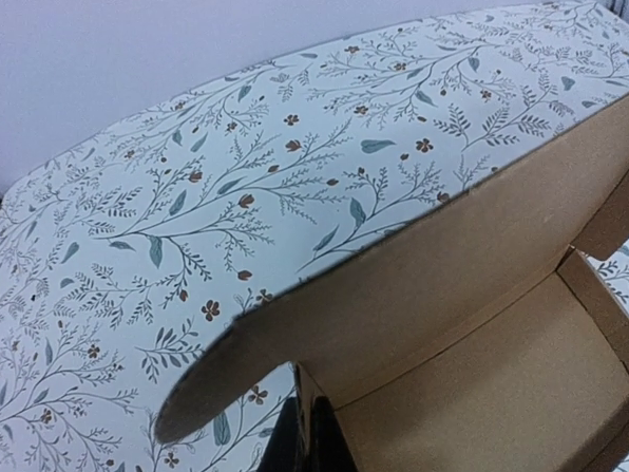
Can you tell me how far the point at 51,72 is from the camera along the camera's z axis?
352 mm

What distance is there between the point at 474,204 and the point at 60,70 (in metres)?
0.508

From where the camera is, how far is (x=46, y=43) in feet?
1.047

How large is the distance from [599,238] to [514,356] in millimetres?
93

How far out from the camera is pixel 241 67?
44.3cm

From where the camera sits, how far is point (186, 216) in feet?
1.084

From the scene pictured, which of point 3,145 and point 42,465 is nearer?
point 42,465

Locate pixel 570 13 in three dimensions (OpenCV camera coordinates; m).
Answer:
(0.414, -0.353, 0.399)

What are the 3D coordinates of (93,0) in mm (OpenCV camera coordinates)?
(-258, -275, 303)

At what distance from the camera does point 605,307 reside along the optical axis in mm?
188

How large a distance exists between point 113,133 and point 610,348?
59.9cm

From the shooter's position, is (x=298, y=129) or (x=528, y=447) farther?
(x=298, y=129)

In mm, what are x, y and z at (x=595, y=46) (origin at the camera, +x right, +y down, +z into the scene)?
(396, -260, 349)

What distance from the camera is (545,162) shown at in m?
0.080

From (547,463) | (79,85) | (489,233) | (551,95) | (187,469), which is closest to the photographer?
(489,233)

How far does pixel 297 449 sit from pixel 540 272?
217 millimetres

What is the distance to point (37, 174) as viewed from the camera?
17.76 inches

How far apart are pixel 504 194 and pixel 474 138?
25.9 centimetres

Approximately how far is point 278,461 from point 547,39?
1.788 feet

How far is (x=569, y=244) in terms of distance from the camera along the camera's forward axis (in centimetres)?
19.3

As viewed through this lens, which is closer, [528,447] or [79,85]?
[528,447]

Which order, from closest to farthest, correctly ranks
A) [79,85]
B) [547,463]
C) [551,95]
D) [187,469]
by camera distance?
[547,463], [187,469], [551,95], [79,85]

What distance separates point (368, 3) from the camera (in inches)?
15.88
